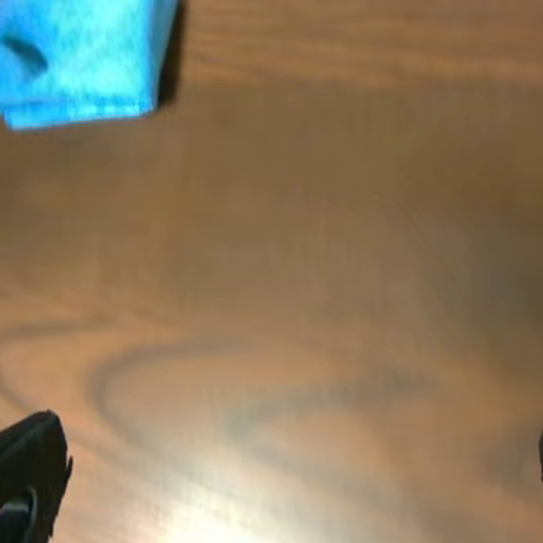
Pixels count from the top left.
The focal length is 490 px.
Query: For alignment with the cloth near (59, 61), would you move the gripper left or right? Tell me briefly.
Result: The cloth near (59, 61)? left.
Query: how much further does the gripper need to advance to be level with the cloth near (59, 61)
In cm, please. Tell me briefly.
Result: 30.6 cm or so.
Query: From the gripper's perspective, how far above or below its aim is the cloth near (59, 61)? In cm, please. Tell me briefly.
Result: 6.2 cm up in the wrist view.
